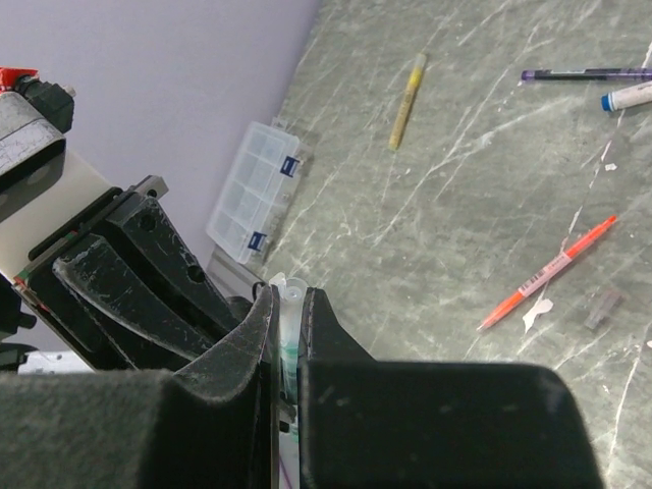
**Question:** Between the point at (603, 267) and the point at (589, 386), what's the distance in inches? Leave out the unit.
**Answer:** 3.7

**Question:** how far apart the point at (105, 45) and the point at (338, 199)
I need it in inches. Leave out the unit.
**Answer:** 14.6

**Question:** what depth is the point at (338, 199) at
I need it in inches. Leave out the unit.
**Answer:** 23.2

